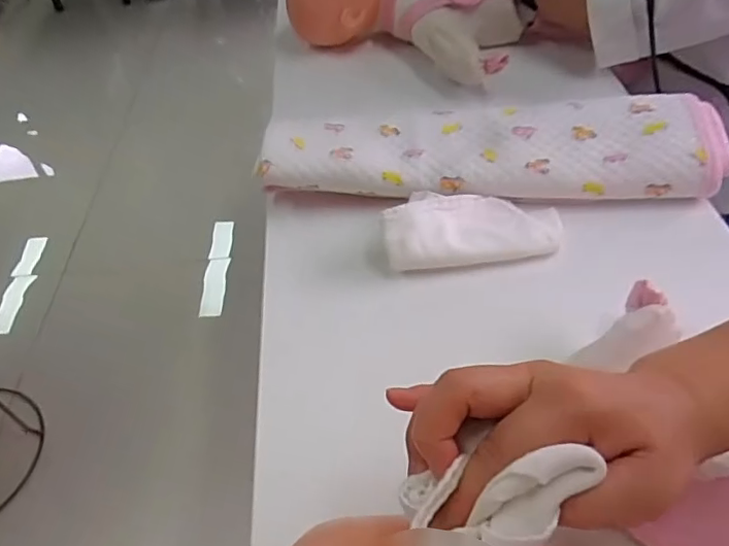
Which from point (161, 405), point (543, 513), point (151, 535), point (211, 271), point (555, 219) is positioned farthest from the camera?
point (211, 271)

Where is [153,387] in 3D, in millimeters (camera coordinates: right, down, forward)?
(-524, 285, 1399)

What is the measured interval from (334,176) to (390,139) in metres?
0.07

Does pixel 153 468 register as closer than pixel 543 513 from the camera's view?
No

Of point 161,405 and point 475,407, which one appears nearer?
point 475,407

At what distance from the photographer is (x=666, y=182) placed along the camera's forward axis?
1.665ft

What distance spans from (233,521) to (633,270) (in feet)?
3.69

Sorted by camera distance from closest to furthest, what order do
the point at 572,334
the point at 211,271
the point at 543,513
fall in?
the point at 543,513, the point at 572,334, the point at 211,271

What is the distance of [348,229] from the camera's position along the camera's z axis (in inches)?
20.90

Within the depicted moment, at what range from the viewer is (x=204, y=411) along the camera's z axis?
4.627ft

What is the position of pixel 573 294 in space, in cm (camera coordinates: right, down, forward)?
(16.5, 1.7, 46.3)

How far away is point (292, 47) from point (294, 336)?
480 mm

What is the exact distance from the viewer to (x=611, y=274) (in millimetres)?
472

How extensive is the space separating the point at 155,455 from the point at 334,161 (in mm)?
1068

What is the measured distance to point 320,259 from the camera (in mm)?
498

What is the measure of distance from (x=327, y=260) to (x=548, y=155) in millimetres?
217

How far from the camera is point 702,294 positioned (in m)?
0.45

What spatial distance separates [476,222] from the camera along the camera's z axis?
0.50 m

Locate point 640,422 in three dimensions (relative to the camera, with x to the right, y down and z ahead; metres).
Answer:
(0.099, 0.054, 0.212)

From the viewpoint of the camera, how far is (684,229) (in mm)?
496

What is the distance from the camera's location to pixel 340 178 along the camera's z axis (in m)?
0.52

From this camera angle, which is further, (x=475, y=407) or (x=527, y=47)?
(x=527, y=47)

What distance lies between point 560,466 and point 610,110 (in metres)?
0.42
